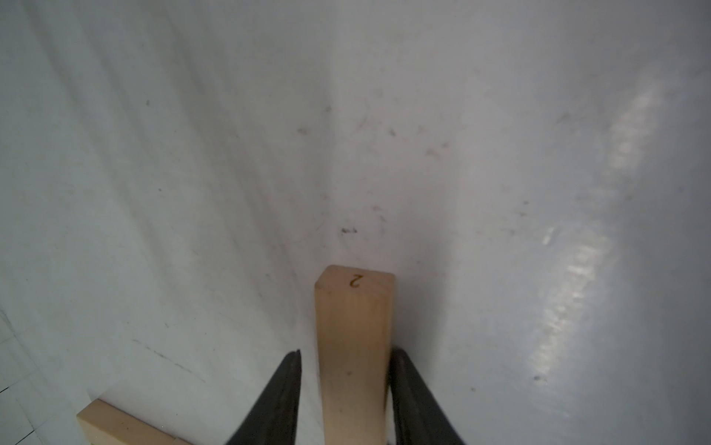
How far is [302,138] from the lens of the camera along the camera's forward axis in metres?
0.078

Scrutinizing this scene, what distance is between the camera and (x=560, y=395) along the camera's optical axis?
0.078 meters

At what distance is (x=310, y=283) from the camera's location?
0.314 ft

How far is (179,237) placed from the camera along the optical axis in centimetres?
11.1

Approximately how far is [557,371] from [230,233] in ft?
0.394

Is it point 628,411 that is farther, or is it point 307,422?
point 307,422

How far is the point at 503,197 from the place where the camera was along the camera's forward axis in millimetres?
65

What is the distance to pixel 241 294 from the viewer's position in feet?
0.363

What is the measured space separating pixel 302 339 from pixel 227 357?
0.051 meters

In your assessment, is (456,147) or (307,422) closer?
(456,147)

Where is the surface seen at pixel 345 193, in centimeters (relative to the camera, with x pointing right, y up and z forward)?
(0.0, 0.9, 7.9)

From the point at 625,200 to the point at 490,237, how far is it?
0.094ft

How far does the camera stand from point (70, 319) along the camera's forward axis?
174 mm

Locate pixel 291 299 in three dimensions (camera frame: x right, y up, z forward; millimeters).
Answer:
(-22, -29, 102)

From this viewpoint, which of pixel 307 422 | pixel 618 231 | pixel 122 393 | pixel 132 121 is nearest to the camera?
pixel 618 231

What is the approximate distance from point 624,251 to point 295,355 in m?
0.099

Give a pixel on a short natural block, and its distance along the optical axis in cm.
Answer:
[354,347], 7.9 cm

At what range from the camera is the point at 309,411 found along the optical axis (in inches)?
4.80
